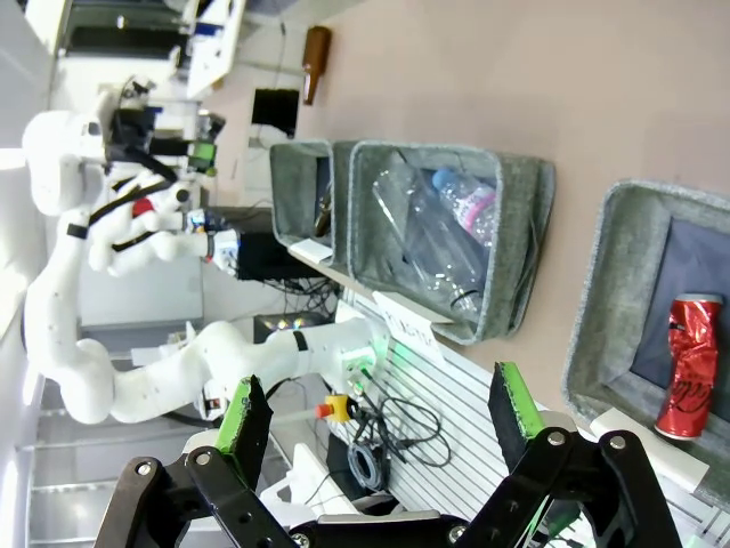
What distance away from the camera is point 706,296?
0.905ft

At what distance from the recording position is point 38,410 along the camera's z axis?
3039 mm

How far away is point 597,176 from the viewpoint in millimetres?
395

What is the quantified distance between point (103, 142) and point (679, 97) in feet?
2.481

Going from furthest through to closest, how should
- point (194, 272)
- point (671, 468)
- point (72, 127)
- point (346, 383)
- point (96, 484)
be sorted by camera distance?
1. point (194, 272)
2. point (96, 484)
3. point (346, 383)
4. point (72, 127)
5. point (671, 468)

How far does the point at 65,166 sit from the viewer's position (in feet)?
1.739

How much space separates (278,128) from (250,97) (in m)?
0.719

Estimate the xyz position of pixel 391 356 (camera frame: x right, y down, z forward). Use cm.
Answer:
(6.3, 17.7, 96.7)

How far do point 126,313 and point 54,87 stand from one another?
3.145 meters

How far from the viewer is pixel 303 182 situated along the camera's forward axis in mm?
923

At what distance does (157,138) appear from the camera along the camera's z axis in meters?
0.578

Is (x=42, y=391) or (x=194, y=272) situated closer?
(x=42, y=391)

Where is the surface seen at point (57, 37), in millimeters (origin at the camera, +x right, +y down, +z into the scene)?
(-3846, -3054, 3467)

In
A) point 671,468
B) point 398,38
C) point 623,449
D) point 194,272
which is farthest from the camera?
point 194,272

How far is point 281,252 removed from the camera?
6.464 feet

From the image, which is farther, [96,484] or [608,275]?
[96,484]

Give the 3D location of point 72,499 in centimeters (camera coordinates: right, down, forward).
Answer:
(-231.0, 171.9, 235.5)

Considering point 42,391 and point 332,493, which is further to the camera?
point 42,391

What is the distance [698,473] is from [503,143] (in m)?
0.442

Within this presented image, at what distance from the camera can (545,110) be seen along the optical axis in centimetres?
43.9

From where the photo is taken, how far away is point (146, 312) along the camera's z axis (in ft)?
16.192

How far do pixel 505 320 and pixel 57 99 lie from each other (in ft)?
18.730

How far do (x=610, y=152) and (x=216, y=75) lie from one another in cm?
189.8
